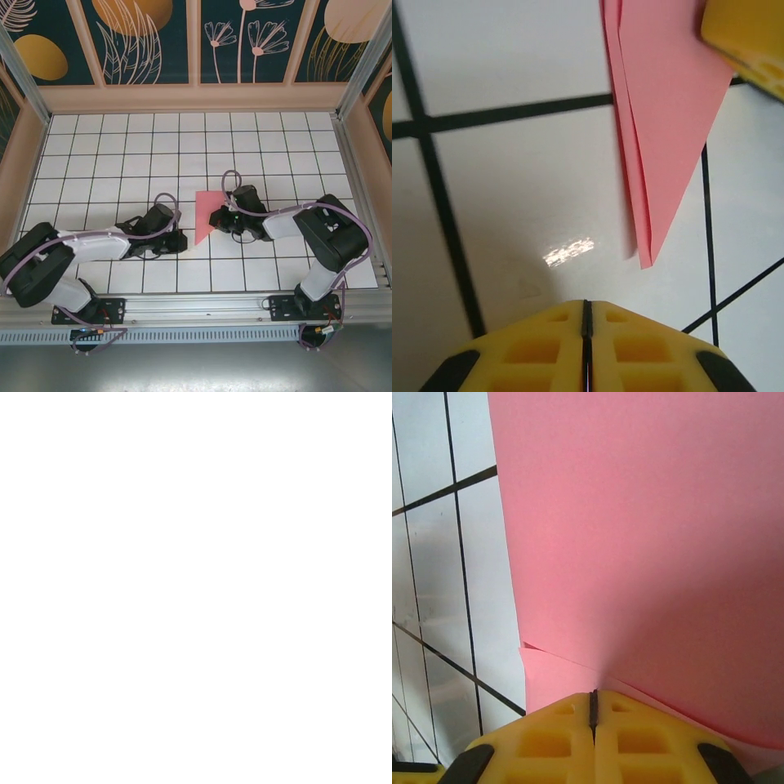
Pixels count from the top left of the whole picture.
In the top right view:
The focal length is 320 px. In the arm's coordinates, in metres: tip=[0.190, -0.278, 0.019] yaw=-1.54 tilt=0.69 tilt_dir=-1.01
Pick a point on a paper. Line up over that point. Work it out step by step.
Paper: pixel (666, 123)
Going straight down, the gripper lands at: (567, 302)
Offset right in the image ≈ 0.041 m
Offset up in the image ≈ 0.058 m
Image right, in the arm's axes = (cos(yaw), sin(yaw)) = (cos(-1.54), sin(-1.54)) = (0.031, -1.000)
Image up, in the arm's axes = (-sin(yaw), cos(yaw)) = (1.000, 0.031)
Move = offset right * image right + offset up * image up = 0.041 * (0.031, -1.000) + 0.058 * (1.000, 0.031) = (0.059, -0.039) m
New position = tip + move = (0.190, -0.278) + (0.059, -0.039) = (0.249, -0.317) m
Distance to move = sqrt(0.059^2 + (-0.039)^2) = 0.071 m
Lined up to begin with (within 0.02 m)? 0.071 >= 0.02, so no
